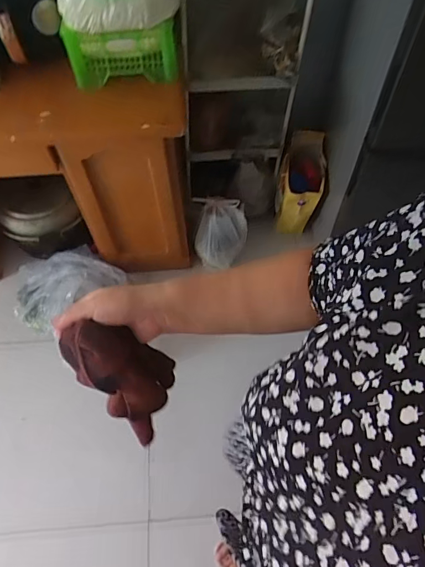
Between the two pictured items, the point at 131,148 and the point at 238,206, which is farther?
the point at 238,206

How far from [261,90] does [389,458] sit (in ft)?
4.32

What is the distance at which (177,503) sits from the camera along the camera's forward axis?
1.29 m

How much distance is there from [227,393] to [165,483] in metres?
0.34

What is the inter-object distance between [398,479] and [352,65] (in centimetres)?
144.5

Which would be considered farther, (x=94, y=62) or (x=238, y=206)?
(x=238, y=206)

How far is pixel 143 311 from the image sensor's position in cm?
44.9

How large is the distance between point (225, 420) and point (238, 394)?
0.10 meters

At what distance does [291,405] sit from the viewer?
321 mm

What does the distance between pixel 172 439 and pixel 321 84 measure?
1.26 metres

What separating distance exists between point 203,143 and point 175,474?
1.10m

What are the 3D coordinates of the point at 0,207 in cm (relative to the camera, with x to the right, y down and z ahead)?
(-73.3, -26.1, 146.9)

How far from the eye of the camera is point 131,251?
1.49 meters

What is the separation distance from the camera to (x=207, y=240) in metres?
1.49

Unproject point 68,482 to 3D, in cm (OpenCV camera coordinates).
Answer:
(-48.8, 67.4, 144.5)

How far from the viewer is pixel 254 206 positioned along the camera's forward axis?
1.66m

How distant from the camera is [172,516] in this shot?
49.68 inches

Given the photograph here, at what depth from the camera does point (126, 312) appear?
1.463 ft

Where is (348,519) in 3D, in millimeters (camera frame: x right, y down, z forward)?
(84, 145, 263)

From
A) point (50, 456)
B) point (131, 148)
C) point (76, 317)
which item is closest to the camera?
point (76, 317)

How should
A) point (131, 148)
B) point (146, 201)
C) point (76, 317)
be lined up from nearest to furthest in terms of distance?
point (76, 317) → point (131, 148) → point (146, 201)

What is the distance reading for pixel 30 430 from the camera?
1436mm

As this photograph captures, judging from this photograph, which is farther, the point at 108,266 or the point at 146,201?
the point at 108,266
